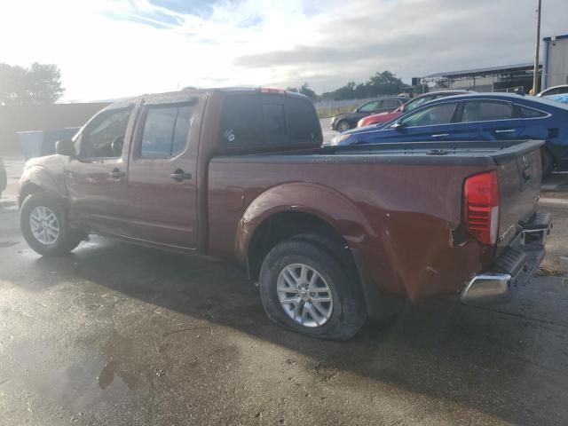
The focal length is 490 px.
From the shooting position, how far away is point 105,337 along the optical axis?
3.75 metres

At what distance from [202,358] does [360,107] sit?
1908 cm

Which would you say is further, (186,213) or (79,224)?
(79,224)

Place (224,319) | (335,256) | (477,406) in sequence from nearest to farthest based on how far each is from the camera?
1. (477,406)
2. (335,256)
3. (224,319)

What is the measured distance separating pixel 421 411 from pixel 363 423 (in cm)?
34

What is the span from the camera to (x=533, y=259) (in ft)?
10.7

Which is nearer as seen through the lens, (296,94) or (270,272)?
(270,272)

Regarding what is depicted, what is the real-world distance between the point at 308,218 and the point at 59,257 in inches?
147

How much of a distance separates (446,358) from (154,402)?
1.88 metres

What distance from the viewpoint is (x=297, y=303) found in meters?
3.60

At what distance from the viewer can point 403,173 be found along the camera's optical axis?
290cm

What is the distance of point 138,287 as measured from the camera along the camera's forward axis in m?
4.80

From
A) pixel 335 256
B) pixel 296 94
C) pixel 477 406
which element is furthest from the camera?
pixel 296 94

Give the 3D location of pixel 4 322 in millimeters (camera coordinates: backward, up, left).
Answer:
(-4102, -919, 2340)

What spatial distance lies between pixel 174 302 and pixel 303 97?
2.44 metres

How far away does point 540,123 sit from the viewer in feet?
26.0

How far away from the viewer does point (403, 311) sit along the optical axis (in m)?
3.99

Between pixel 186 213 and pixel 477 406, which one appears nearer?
pixel 477 406

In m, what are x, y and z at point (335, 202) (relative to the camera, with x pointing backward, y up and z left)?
(-3.18, 0.07, -0.34)

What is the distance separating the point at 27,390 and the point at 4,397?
0.42 feet

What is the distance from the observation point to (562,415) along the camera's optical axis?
8.50 feet

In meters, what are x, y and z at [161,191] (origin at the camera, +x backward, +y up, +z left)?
(-4.30, 0.19, 1.07)

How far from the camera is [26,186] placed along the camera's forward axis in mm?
5938
